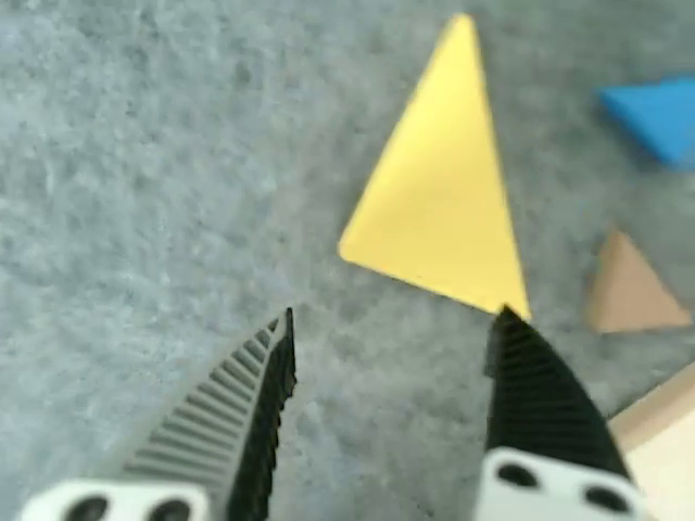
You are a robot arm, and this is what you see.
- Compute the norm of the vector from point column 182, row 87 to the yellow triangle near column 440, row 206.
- 0.077 m
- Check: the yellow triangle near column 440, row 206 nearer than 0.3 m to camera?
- yes
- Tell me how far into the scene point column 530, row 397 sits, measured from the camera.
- 0.092 m
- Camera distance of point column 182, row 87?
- 0.126 m
